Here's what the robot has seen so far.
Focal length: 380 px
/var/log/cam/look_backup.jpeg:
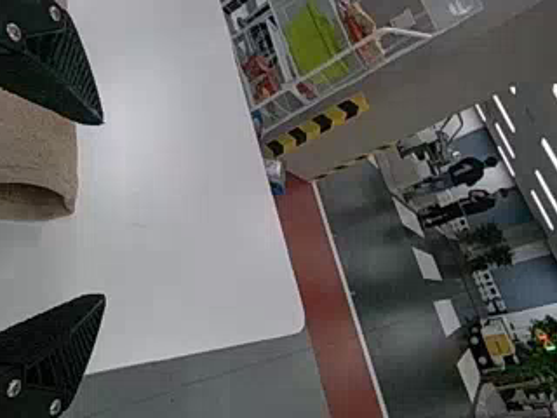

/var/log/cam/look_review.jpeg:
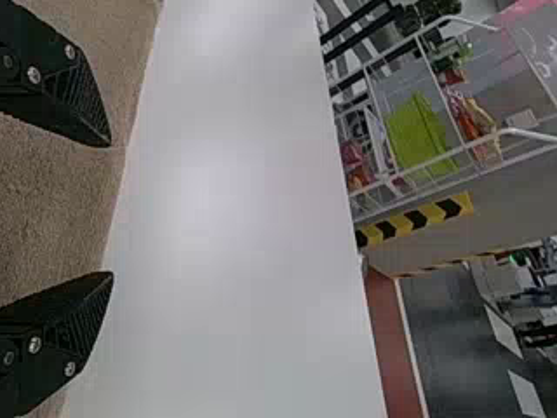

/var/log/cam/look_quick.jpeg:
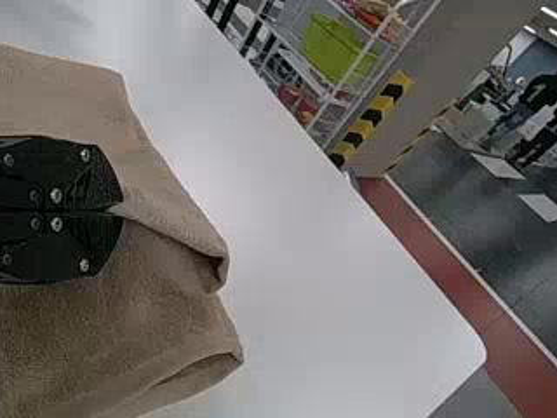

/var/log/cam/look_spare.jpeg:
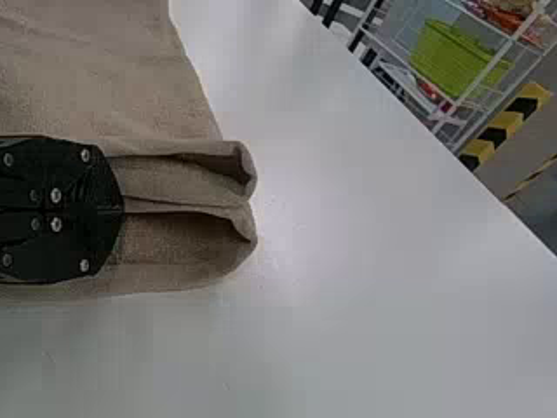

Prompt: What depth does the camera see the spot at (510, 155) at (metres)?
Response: 2.38 metres

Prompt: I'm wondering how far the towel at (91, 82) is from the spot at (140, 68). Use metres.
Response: 0.05 metres

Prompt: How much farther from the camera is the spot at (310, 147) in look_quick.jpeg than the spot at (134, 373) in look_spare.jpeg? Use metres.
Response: 0.56 metres

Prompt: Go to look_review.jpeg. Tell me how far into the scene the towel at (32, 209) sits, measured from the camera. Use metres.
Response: 0.20 metres

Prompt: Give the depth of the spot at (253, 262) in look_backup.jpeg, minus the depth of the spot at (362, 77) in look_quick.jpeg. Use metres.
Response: -1.31 metres

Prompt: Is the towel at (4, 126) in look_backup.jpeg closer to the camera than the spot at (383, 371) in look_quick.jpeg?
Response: yes

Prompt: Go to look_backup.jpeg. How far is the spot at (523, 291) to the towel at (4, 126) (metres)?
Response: 13.04 metres

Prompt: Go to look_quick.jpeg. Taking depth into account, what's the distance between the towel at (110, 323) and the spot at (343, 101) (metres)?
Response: 2.08 metres

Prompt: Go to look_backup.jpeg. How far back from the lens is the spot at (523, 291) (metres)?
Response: 11.03 metres

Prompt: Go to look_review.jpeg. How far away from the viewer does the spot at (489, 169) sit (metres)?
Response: 1.70 metres

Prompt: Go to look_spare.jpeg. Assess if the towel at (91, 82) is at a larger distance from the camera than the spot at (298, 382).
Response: yes

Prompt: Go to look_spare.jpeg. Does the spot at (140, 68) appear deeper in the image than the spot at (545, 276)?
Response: no

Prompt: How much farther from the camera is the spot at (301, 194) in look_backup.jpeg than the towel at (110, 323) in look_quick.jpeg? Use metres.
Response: 3.05 metres

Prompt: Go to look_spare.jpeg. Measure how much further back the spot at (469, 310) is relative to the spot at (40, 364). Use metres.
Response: 0.16 metres

